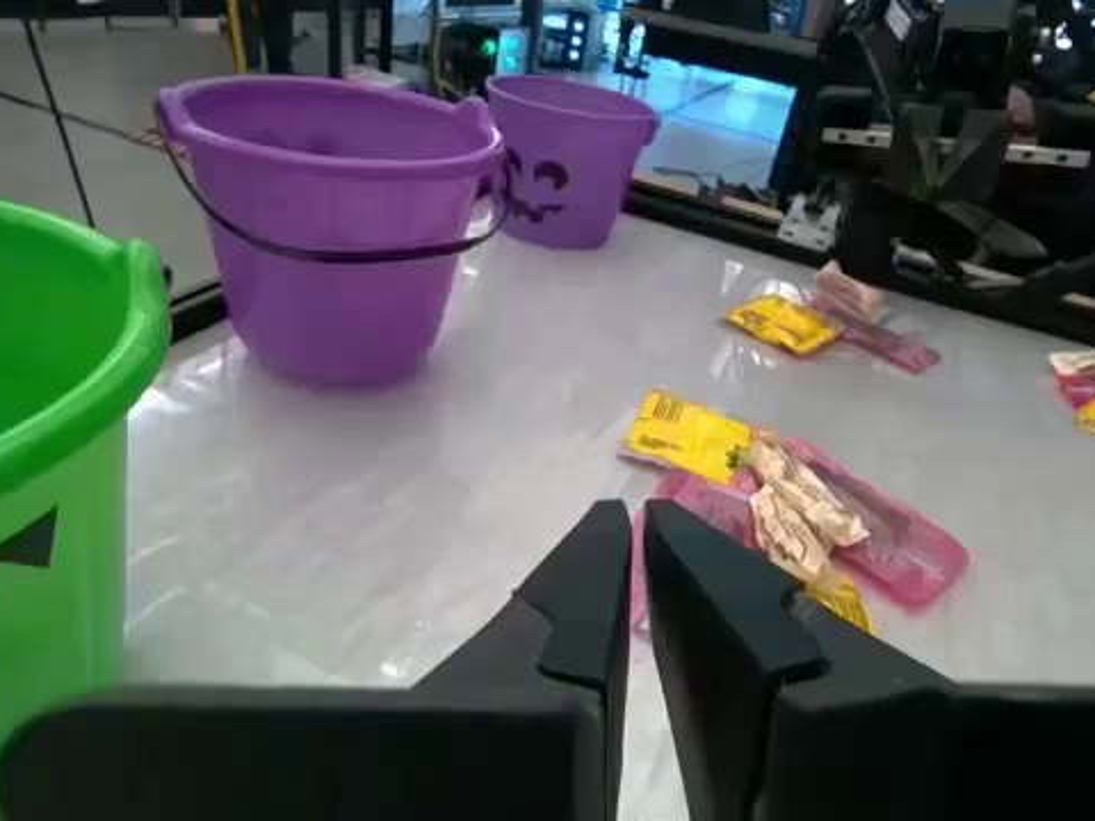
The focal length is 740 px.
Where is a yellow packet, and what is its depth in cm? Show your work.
Pixel: (776, 320)
Opposite edges: (739, 305), (828, 341)
Size in pixels = sqrt((828 - 739)**2 + (341 - 305)**2) = 96 px
True size ~ 7.3 cm
Distance from the camera = focal length * true size / size in pixels = 740 * 7.3 / 96 = 56.3 cm
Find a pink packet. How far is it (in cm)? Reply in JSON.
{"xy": [909, 557], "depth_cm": 35.8}
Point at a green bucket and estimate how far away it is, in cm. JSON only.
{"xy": [1, 327], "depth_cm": 23.0}
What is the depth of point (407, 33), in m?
4.712
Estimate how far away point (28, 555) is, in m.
0.161
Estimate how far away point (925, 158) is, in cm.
47.9
